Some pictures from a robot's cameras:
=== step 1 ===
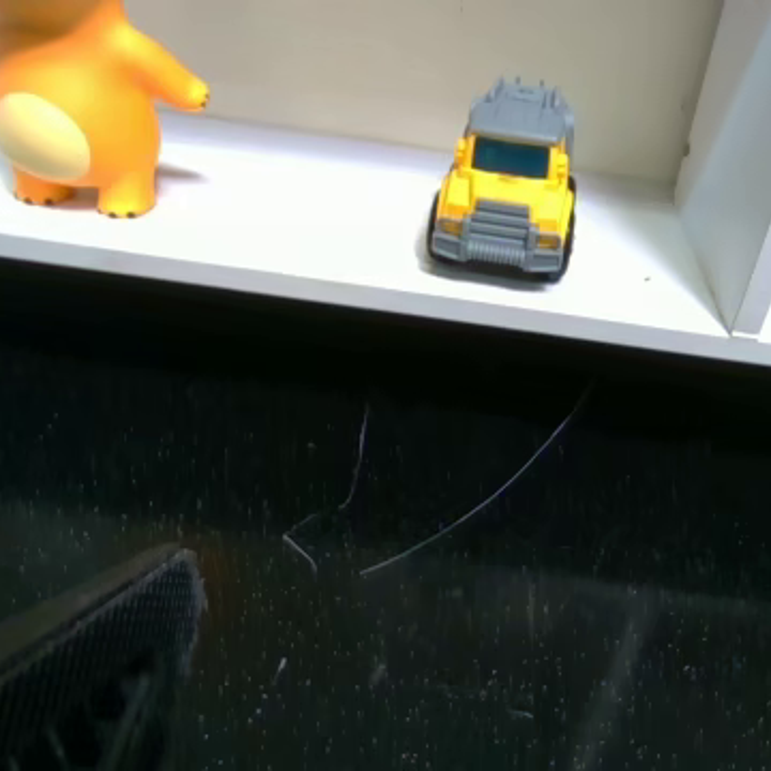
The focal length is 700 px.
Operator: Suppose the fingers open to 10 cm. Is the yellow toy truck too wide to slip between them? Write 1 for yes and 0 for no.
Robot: 0
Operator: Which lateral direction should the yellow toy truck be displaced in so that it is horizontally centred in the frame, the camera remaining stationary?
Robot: left
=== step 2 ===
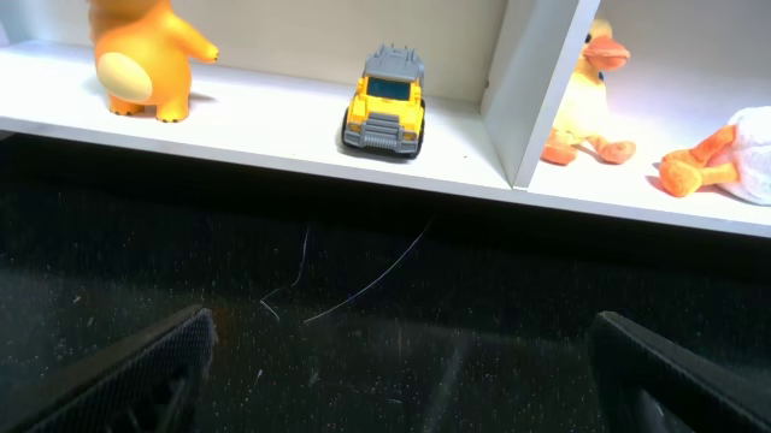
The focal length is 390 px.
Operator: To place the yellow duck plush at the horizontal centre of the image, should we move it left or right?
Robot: left
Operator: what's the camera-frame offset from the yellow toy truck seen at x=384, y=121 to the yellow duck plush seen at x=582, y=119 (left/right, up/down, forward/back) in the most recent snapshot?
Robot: 17.9 cm to the right, then 1.5 cm up, then 5.1 cm forward
